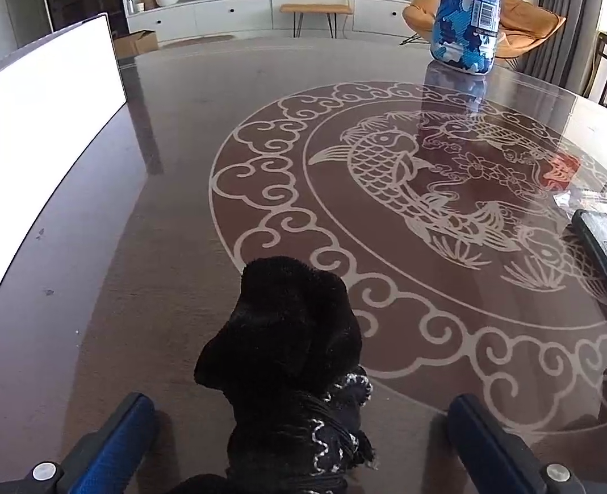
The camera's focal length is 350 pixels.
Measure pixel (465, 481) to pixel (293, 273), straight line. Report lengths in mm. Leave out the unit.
90
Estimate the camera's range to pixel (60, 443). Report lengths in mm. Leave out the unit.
92
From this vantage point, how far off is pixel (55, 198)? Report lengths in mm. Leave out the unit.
195
